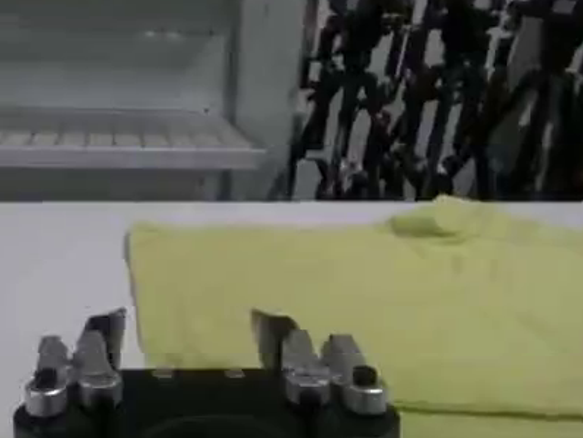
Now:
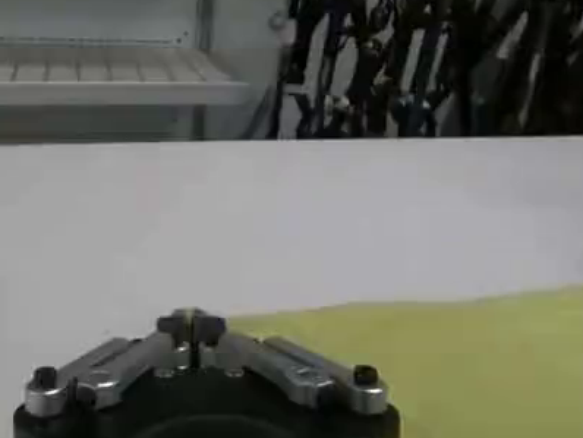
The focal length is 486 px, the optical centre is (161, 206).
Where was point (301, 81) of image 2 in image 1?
[320, 147]
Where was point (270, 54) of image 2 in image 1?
[285, 125]
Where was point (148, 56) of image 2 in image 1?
[178, 124]
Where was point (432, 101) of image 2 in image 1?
[450, 167]
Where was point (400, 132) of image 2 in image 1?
[417, 196]
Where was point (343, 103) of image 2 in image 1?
[358, 168]
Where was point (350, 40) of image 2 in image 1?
[363, 111]
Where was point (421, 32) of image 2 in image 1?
[433, 104]
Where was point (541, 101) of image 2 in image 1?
[558, 169]
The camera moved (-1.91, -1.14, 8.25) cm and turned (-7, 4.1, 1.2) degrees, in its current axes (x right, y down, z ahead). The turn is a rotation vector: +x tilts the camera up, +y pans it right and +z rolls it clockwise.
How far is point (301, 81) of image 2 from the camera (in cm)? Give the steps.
Same point in image 1: (320, 147)
Lens distortion: small
With the camera's turn undone = (320, 147) rotated by (7, -4.1, -1.2) degrees = (284, 84)
Disparity in x = 284 - 301 = -17 px
Pixels from centre = 284 - 161 = 123 px
Depth = (focal length × move right - pixels from centre × move ahead) / disparity = (486 × (-1.91) - 123 × 8.25) / (-17) = (-928.26 - 1014.75) / (-17) = -1943.01 / (-17) = 114.3 cm
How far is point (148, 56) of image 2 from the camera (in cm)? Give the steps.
Same point in image 1: (178, 124)
Lens distortion: small
With the camera's turn undone = (178, 124) rotated by (7, -4.1, -1.2) degrees = (141, 61)
Disparity in x = 141 - 148 = -7 px, too small to triangulate
Estimated depth ≈ 105.6 cm
